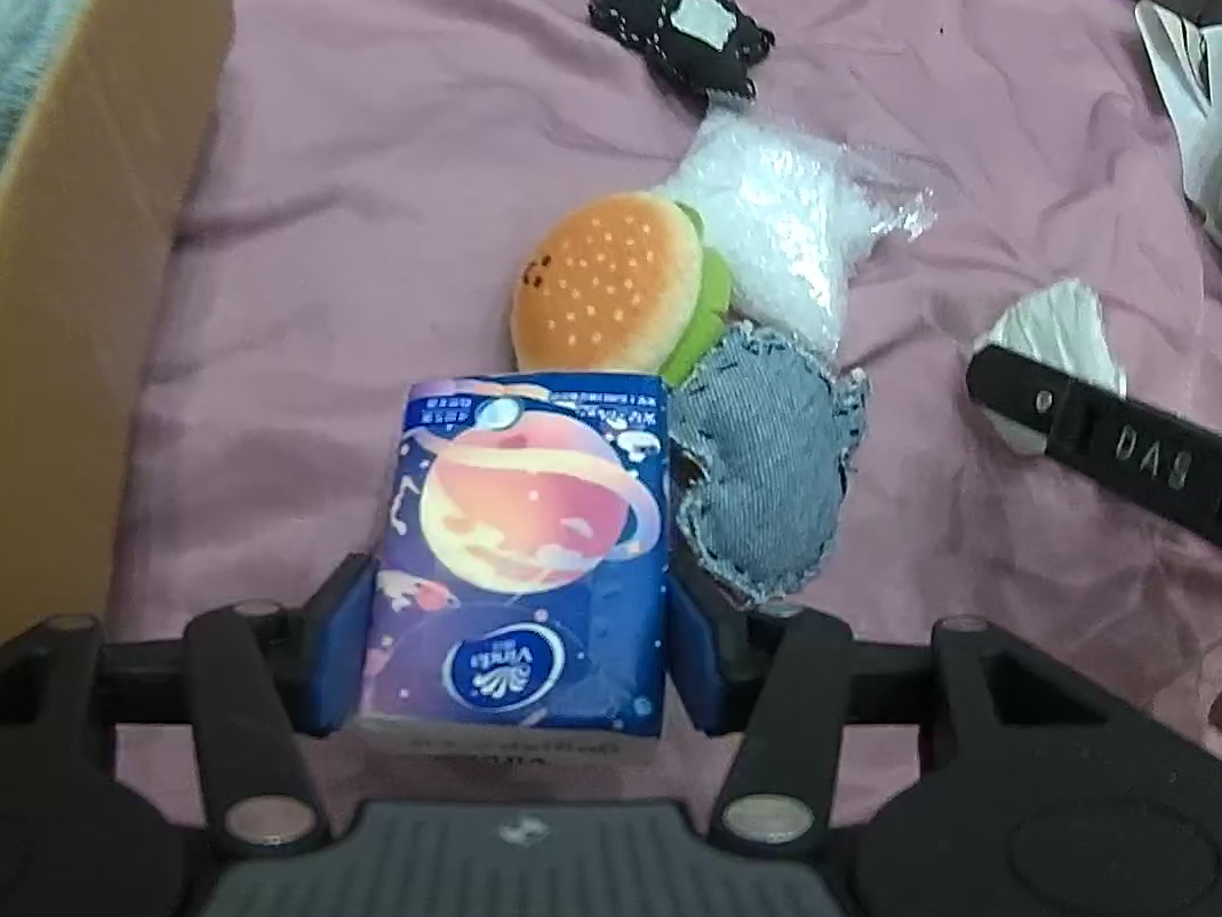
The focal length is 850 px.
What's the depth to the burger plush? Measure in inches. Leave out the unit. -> 7.7
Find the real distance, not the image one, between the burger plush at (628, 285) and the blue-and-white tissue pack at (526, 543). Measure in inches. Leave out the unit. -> 3.1
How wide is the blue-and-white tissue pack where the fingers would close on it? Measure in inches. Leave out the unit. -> 1.8
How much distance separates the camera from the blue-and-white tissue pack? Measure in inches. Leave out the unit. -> 5.4
